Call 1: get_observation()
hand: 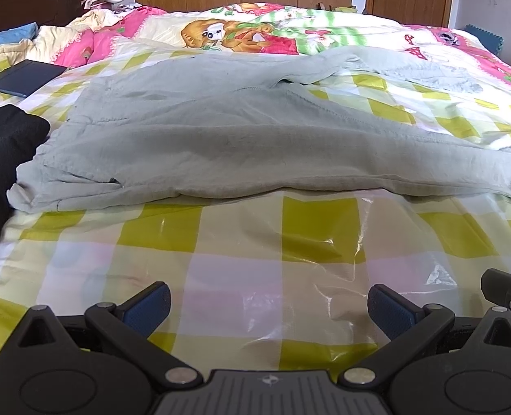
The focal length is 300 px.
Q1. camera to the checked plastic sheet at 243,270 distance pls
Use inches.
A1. about 7.2in

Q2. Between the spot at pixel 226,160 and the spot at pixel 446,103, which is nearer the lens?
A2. the spot at pixel 226,160

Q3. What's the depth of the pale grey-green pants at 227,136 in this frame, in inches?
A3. about 11.0in

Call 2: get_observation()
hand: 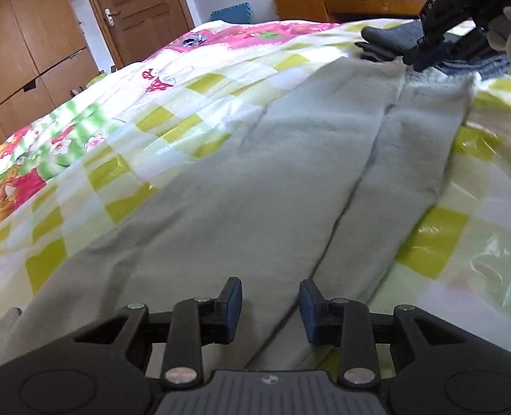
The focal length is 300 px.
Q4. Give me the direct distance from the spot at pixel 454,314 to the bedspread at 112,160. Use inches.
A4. about 16.6in

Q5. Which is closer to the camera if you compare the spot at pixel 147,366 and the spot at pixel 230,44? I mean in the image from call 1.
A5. the spot at pixel 147,366

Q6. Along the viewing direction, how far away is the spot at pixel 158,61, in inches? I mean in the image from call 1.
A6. about 20.8in

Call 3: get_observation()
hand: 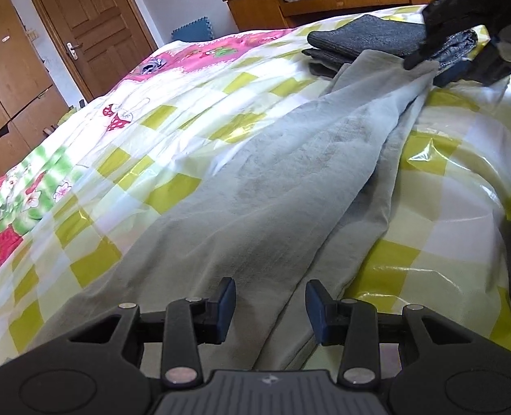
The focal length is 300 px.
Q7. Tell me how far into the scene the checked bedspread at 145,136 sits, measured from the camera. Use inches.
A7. about 18.6in

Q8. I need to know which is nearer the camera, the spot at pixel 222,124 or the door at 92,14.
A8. the spot at pixel 222,124

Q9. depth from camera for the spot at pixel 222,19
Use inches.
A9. about 81.2in

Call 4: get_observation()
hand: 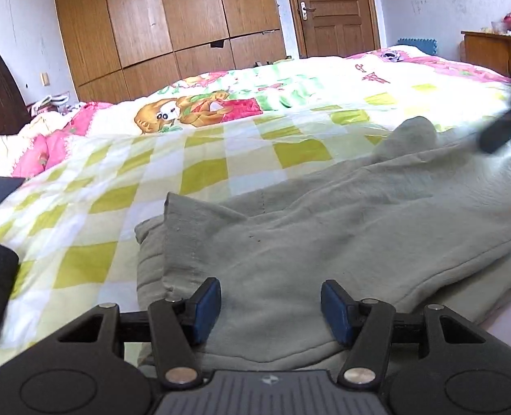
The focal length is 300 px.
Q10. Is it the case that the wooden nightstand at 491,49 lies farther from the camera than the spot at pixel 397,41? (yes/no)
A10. no

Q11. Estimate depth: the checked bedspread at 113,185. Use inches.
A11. about 14.9in

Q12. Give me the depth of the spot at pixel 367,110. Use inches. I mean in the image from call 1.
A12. about 14.0in

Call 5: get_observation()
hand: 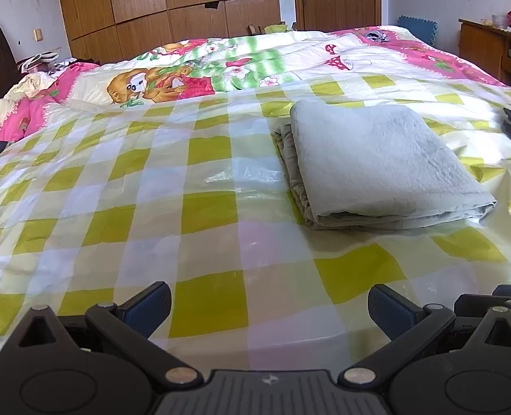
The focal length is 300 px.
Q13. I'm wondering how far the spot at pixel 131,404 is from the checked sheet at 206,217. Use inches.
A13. about 9.8in

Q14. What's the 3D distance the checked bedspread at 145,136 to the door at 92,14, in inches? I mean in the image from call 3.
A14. about 106.9in

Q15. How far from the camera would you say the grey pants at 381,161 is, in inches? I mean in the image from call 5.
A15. about 12.5in

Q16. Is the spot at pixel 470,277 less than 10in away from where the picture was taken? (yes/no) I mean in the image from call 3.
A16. yes

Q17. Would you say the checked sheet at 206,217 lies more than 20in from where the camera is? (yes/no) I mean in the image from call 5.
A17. no

